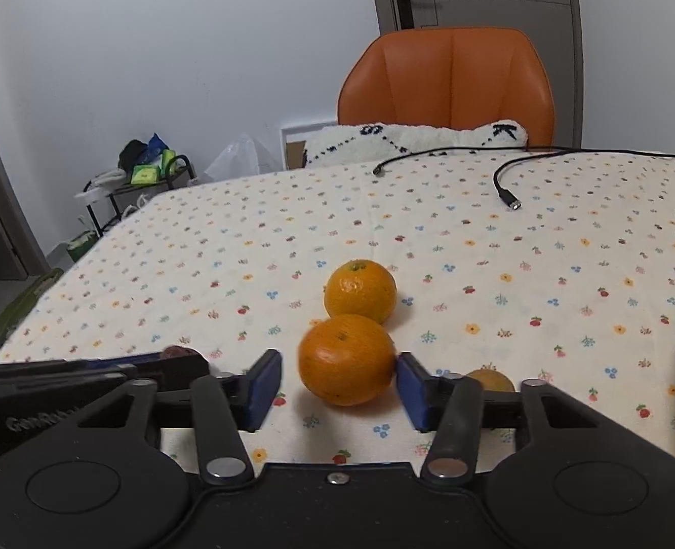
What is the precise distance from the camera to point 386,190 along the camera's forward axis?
0.360 meters

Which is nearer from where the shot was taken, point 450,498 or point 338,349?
point 450,498

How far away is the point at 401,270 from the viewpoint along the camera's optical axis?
0.251 m

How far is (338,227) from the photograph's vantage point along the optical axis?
315mm

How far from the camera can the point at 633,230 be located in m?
0.238

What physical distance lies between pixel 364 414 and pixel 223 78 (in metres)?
1.729

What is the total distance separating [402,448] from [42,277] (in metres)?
2.902

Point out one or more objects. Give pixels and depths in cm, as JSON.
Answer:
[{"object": "orange", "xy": [346, 360], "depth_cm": 15.3}]

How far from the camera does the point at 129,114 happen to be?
163.7 centimetres

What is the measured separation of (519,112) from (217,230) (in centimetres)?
61.1

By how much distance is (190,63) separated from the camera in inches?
57.87

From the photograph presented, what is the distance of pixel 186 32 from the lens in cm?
137.7

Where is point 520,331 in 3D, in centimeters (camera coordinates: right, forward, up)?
(9.9, 18.6, -3.1)

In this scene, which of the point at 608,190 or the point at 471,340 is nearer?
the point at 471,340

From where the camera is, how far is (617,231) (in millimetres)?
241

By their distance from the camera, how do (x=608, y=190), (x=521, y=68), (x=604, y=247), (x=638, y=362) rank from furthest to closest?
(x=521, y=68) → (x=608, y=190) → (x=604, y=247) → (x=638, y=362)

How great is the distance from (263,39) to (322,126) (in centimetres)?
48.1

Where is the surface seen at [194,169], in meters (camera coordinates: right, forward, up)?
(-0.734, 1.792, 0.537)
